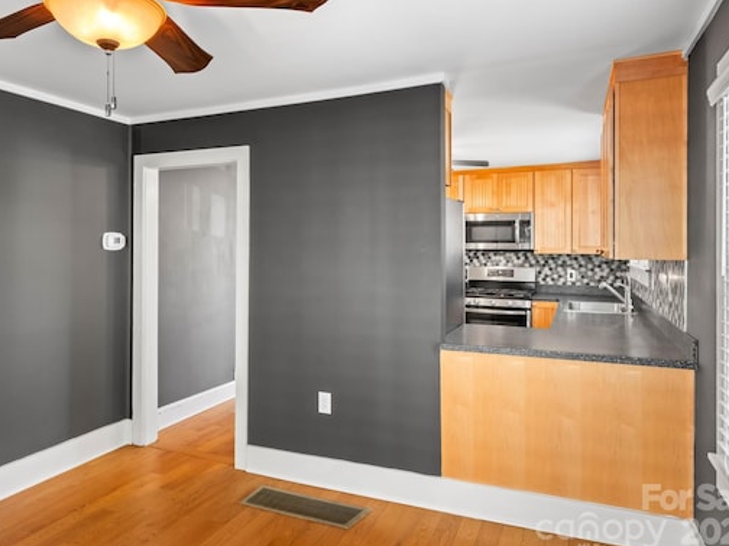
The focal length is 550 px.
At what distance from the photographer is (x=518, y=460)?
294 cm

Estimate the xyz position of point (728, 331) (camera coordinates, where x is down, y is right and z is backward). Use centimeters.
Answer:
(21, 128, -206)

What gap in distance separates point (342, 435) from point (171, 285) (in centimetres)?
202

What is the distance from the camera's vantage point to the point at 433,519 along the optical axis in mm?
2982

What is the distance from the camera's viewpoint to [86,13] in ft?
4.63

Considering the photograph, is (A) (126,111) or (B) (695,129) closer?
(B) (695,129)

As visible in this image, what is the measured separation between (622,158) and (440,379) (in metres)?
1.44

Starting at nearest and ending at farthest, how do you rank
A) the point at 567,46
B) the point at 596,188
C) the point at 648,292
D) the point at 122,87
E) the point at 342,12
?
1. the point at 342,12
2. the point at 567,46
3. the point at 122,87
4. the point at 648,292
5. the point at 596,188

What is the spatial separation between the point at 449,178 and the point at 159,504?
98.0 inches

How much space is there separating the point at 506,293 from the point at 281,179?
133 inches

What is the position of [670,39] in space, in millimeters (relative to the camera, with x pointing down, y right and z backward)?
(-1040, 1355, -2540)

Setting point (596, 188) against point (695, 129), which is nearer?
point (695, 129)

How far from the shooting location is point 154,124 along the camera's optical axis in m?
3.84

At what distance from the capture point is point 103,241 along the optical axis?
12.1 feet

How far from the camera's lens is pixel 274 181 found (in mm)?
3485

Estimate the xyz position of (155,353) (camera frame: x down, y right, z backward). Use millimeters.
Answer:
(589, -1534, -3988)

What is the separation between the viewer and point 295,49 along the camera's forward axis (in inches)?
103

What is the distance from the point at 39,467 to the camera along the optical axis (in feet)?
10.7

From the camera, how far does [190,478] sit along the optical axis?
3397mm

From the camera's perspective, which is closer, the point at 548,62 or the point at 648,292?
the point at 548,62

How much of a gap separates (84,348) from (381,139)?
7.78 ft

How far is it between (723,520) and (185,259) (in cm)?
388

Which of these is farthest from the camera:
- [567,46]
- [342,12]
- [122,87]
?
[122,87]
